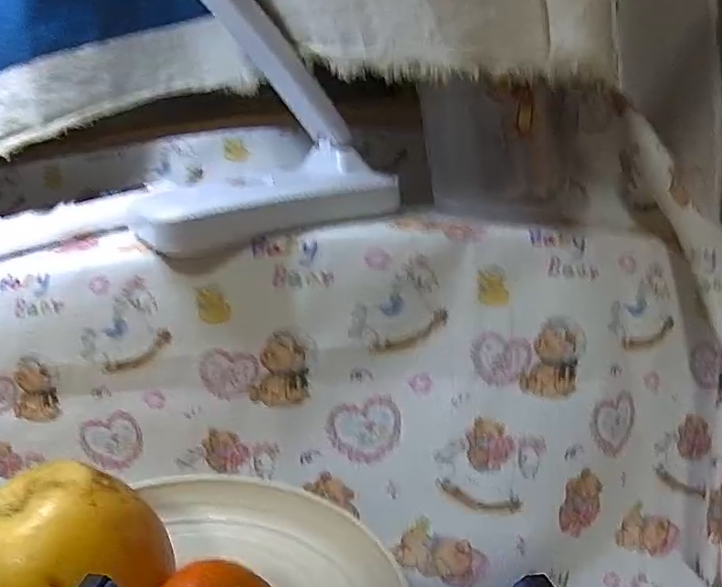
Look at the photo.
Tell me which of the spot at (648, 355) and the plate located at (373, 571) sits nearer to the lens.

plate located at (373, 571)

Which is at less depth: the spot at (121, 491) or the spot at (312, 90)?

spot at (121, 491)

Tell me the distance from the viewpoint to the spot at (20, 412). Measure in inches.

10.0

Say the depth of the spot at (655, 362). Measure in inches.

10.6

